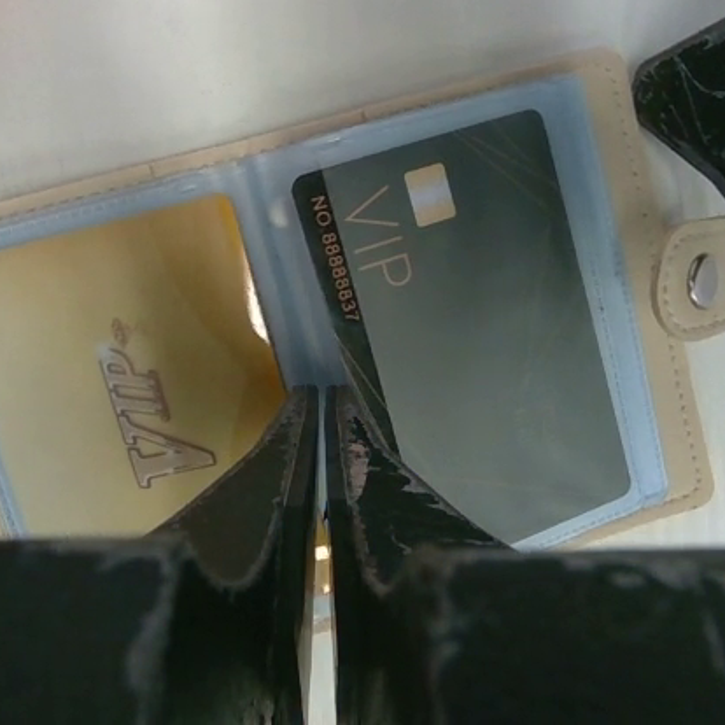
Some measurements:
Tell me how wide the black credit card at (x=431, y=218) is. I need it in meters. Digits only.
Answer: 0.055
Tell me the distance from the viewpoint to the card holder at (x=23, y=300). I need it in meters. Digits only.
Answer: 0.144
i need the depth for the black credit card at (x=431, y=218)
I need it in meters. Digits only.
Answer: 0.156
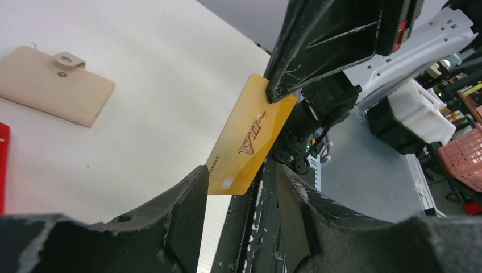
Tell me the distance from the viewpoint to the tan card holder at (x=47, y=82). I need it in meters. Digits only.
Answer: 0.274
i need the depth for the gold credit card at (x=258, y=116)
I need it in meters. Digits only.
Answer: 0.161
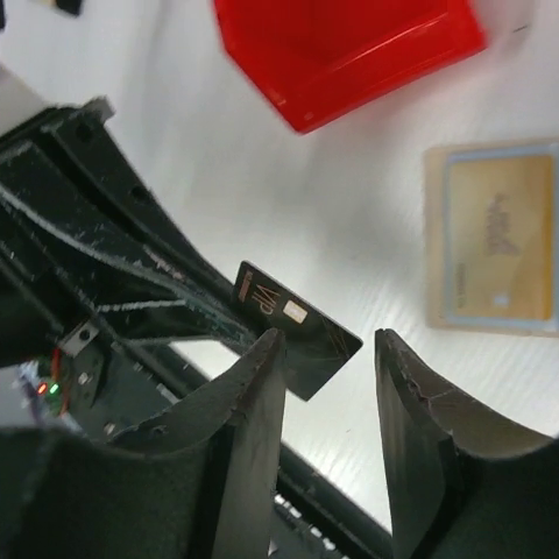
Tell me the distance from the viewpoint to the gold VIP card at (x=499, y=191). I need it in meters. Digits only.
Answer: 0.272
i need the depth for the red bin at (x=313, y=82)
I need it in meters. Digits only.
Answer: 0.278
